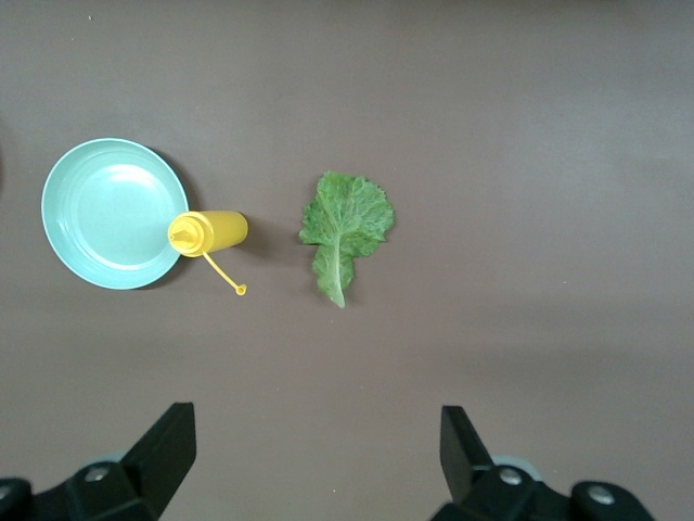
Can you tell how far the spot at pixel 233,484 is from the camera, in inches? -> 24.7 in
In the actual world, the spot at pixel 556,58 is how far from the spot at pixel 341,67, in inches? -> 10.8 in
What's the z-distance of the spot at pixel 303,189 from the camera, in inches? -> 22.2 in
